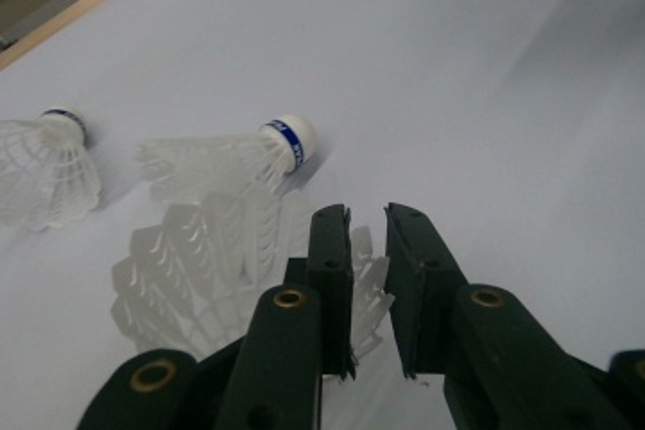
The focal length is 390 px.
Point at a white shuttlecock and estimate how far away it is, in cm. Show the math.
Position in the image: (20, 165)
Edge pixels: (11, 121), (33, 228)
Apparent span = sqrt((33 - 11)**2 + (228 - 121)**2) = 109 px
Physical span ~ 5.8 cm
Distance from the camera = focal length * physical span / apparent span = 390 * 5.8 / 109 = 20.8 cm
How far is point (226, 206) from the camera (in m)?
0.161
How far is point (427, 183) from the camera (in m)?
0.180
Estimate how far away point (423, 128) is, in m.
0.198
